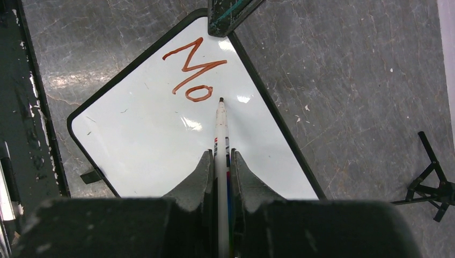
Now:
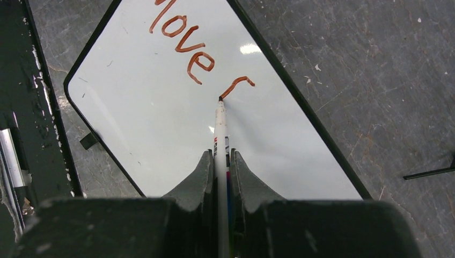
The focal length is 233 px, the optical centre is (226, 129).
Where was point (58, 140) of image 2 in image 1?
[54, 172]
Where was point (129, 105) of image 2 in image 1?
[141, 151]
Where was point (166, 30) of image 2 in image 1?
[191, 96]
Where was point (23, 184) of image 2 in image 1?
[13, 217]
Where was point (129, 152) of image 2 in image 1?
[134, 191]
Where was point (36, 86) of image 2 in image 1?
[32, 115]
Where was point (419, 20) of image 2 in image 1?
[391, 70]
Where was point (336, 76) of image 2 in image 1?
[322, 116]
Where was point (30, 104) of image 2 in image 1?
[24, 134]
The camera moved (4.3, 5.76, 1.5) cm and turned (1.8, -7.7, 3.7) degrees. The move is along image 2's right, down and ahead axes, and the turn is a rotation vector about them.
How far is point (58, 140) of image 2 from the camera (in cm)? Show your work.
Match in image 1: (54, 172)
Lens distortion: small
With the camera's turn undone = (54, 172) rotated by (-1.8, 7.7, -3.7) degrees = (100, 185)
Shift in y = 185 - 140 = 45 px
Pixels from centre = 185 - 129 = 56 px
Depth = (focal length · move down - pixels from centre · move ahead) / shift = (233 · 5.76 - 56 · 1.5) / 45 = (1342.08 - 84) / 45 = 1258.08 / 45 = 28.0 cm
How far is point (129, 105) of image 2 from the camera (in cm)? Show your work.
Match in image 1: (141, 151)
Lens distortion: small
With the camera's turn undone = (141, 151) rotated by (-1.8, 7.7, -3.7) degrees = (177, 162)
Shift in y = 162 - 105 = 57 px
Pixels from centre = 162 - 129 = 33 px
Depth = (focal length · move down - pixels from centre · move ahead) / shift = (233 · 5.76 - 33 · 1.5) / 57 = (1342.08 - 49.5) / 57 = 1292.58 / 57 = 22.7 cm
